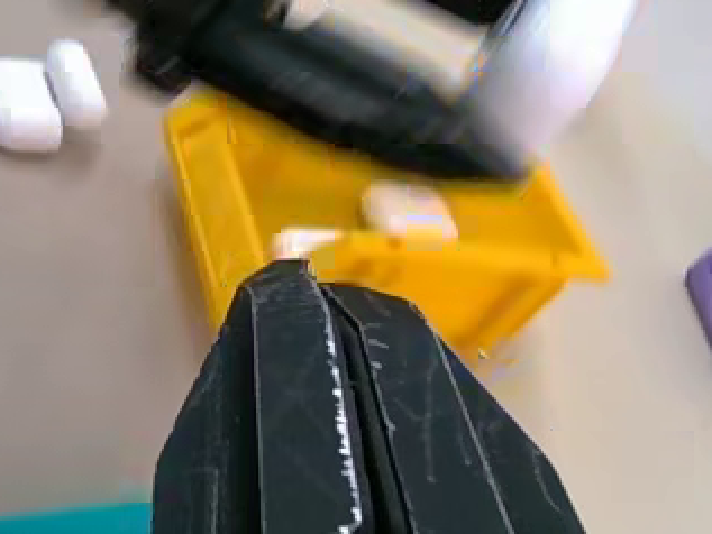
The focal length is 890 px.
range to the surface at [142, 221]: 39.2 centimeters.
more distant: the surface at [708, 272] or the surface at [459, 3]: The surface at [708, 272].
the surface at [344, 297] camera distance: 8.2 centimeters.
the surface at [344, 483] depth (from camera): 6.1 centimeters.
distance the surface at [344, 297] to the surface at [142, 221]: 32.5 centimeters.
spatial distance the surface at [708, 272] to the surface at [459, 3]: 37.8 centimeters.
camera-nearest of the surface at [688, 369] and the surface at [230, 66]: The surface at [230, 66].
